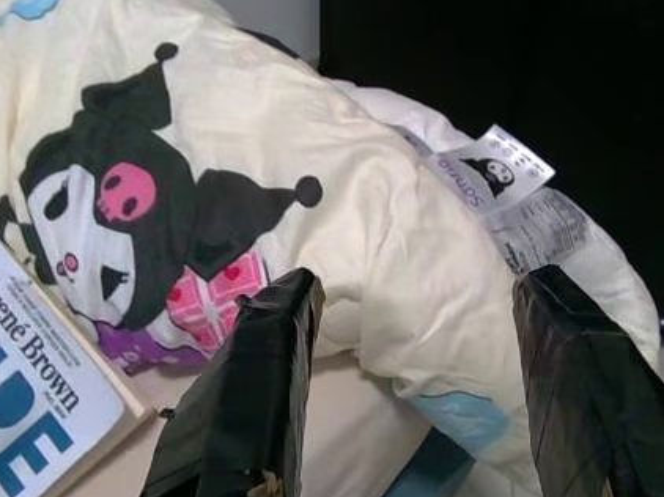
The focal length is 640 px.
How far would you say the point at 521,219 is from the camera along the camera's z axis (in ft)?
1.44

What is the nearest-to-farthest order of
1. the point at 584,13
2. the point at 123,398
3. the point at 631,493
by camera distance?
the point at 631,493
the point at 123,398
the point at 584,13

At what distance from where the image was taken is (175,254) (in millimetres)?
377

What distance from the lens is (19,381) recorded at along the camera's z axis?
377 mm

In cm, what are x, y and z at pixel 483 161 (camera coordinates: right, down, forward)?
(11.1, -6.5, 46.5)

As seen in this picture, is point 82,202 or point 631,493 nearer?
point 631,493

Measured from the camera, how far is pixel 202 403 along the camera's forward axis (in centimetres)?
7.5

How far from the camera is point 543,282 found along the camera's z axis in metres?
0.10

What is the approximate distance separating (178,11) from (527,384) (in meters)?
0.48

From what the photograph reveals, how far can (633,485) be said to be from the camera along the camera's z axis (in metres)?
0.07

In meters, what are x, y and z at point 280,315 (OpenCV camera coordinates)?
(-0.007, 0.009, 0.086)

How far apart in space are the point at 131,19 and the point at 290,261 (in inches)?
10.27

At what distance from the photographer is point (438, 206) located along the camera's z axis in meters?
0.40

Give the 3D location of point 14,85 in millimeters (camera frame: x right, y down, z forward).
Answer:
(-237, -122, 476)

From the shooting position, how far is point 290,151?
1.330 feet

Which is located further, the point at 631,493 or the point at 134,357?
the point at 134,357

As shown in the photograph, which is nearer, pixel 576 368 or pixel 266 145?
pixel 576 368

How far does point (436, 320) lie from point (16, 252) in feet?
0.88

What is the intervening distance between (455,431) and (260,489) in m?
0.39

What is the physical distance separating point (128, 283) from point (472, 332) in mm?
207

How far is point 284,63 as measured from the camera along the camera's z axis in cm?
46.3

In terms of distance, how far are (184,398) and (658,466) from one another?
5.3cm

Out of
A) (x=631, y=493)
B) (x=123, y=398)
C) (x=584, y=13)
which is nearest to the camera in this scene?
(x=631, y=493)
